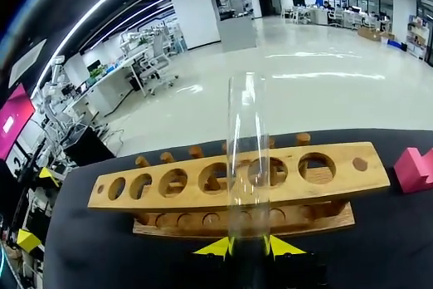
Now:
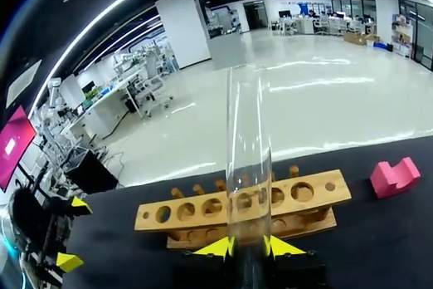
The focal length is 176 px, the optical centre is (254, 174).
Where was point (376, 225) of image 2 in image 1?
[399, 227]
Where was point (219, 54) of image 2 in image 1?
[229, 37]
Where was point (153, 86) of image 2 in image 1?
[158, 65]
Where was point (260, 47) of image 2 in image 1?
[272, 34]
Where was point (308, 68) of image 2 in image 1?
[320, 57]
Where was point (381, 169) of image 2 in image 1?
[410, 156]
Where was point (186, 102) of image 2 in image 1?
[192, 82]
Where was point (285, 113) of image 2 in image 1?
[293, 99]
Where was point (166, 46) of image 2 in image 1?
[175, 26]
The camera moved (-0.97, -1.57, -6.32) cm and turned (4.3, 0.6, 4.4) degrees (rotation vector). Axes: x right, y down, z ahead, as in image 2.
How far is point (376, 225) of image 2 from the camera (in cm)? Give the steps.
Same point in image 1: (399, 227)
Lens distortion: too large to triangulate
Estimated depth ≈ 19.6 cm
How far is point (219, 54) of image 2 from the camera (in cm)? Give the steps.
Same point in image 1: (229, 37)
Lens distortion: too large to triangulate
Estimated depth ≈ 285.2 cm
